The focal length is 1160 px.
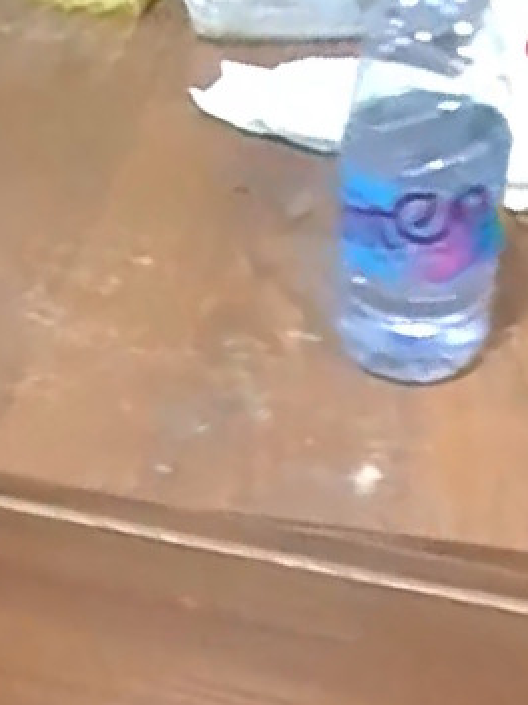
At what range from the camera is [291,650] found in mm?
387

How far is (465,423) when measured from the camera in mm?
501

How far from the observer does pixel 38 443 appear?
19.78 inches

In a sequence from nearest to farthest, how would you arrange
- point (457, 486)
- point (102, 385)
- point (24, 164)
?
1. point (457, 486)
2. point (102, 385)
3. point (24, 164)

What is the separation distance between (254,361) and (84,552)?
0.478 feet

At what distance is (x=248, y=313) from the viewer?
556mm

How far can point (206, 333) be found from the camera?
54.6cm

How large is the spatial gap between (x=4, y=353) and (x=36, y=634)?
0.607 ft

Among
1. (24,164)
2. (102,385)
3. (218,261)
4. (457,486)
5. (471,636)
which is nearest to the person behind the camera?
(471,636)

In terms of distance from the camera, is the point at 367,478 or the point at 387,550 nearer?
the point at 387,550

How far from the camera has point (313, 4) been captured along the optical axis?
2.327ft

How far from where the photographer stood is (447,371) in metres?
0.52

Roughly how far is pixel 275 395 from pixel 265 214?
0.13m

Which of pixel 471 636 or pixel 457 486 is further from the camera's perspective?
pixel 457 486

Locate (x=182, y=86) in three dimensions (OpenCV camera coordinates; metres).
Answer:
(-0.048, -0.158, 0.708)

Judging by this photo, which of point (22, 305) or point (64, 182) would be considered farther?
point (64, 182)

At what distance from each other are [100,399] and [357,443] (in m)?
0.12

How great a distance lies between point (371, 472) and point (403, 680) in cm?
12.1

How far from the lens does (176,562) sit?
418 millimetres

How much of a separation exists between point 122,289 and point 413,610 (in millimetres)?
248

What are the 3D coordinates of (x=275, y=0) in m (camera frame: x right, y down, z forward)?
(0.008, -0.210, 0.713)

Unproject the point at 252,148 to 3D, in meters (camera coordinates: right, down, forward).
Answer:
(-0.006, -0.113, 0.658)

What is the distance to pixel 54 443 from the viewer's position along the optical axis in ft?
1.64
